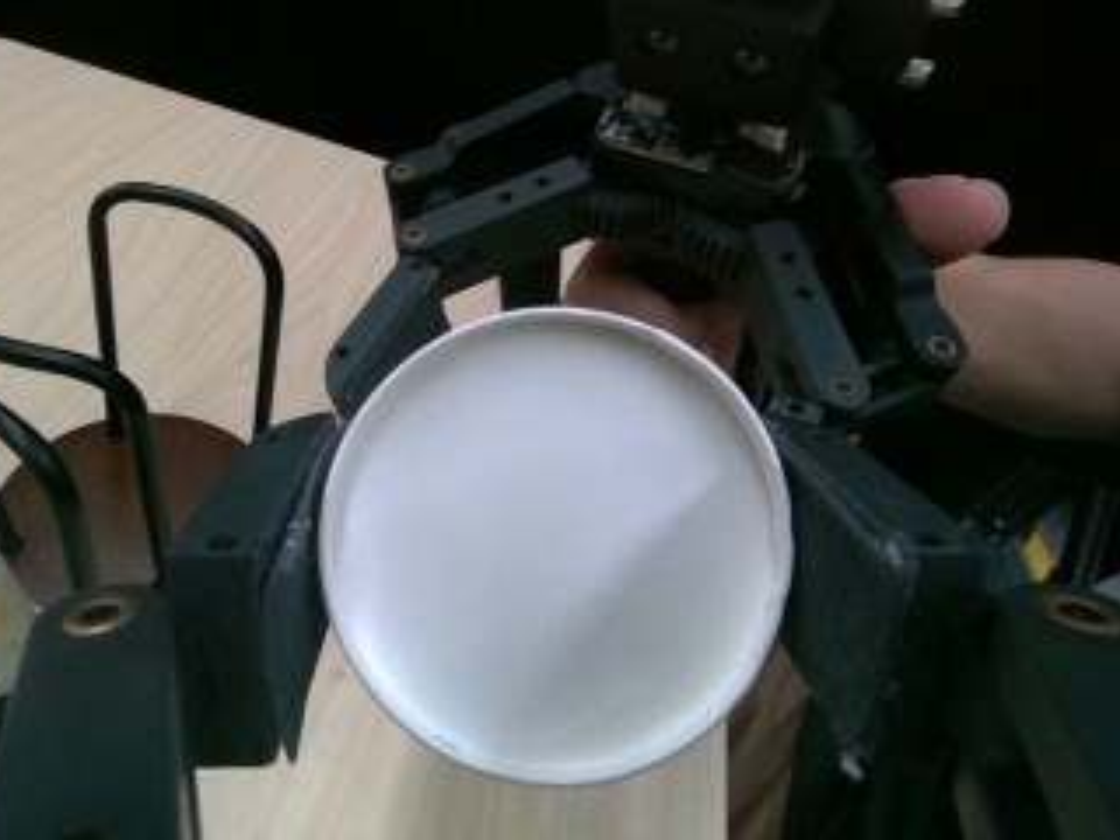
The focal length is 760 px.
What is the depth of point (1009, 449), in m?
0.411
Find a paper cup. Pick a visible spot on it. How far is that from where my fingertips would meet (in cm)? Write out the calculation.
Where the fingertips would meet: at (534, 470), depth ≈ 11.4 cm
Paper cup: at (558, 551), depth ≈ 8.5 cm
Ahead = object depth - fingertip depth = 8.5 - 11.4 = -2.9 cm
Right of the fingertips ≈ 0.0 cm
Down from the fingertips ≈ 0.7 cm
Total distance = √(ahead² + right² + down²) = √((-2.9)² + 0.0² + 0.7²) = 3.0 cm
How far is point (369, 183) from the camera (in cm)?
54.0
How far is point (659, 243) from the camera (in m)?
0.189
